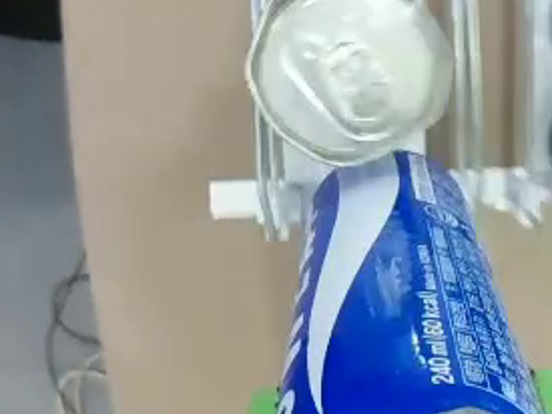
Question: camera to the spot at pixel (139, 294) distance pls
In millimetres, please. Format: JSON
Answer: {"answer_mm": 364}

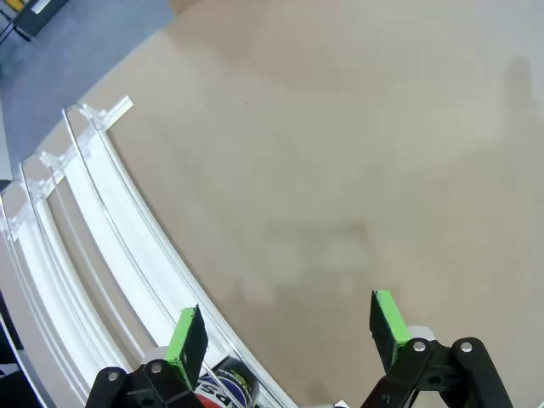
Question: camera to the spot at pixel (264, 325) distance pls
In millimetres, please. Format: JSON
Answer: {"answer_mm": 241}

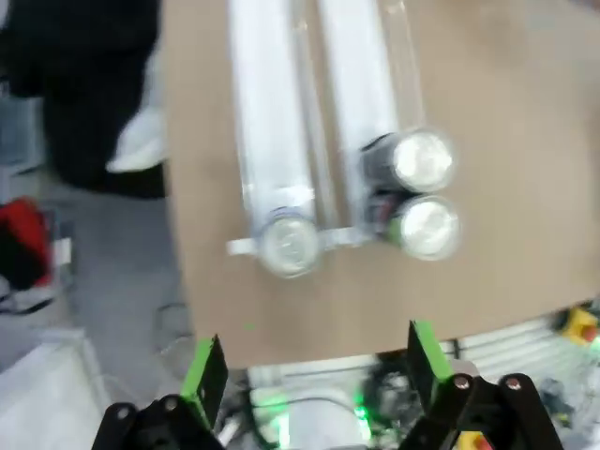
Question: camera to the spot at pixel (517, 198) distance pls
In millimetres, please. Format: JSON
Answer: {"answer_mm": 428}

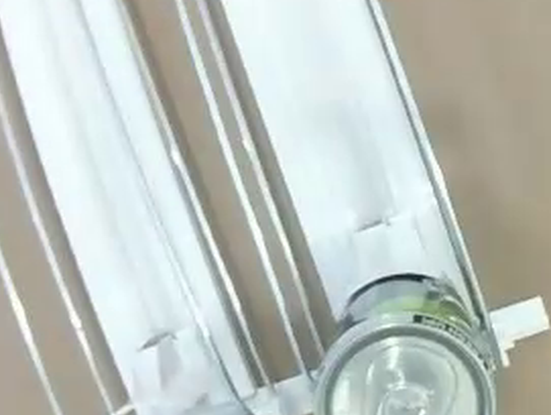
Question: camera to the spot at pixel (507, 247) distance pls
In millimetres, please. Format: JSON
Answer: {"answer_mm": 341}

